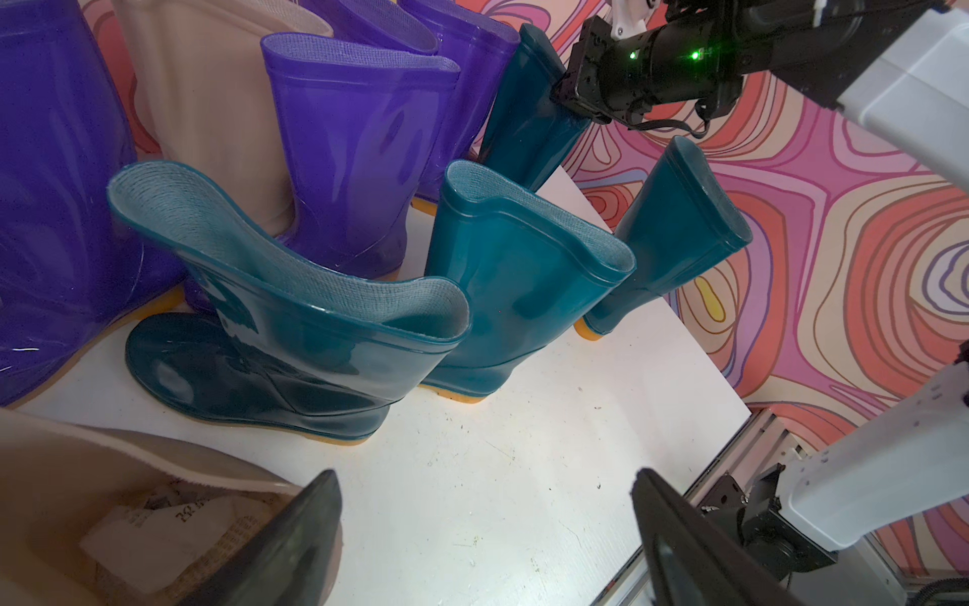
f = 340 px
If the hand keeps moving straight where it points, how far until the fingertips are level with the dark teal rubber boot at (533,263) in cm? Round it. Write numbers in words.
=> Nineteen centimetres
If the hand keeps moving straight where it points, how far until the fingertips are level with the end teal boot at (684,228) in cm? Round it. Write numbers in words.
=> Thirty-two centimetres
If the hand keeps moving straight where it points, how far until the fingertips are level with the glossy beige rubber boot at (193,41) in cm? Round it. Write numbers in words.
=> Twenty-seven centimetres
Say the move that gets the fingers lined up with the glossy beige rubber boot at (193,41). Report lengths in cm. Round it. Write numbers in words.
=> Twenty-three centimetres left, then fourteen centimetres up
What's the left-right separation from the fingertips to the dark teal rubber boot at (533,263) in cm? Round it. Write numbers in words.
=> Four centimetres right
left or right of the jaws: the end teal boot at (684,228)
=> Right
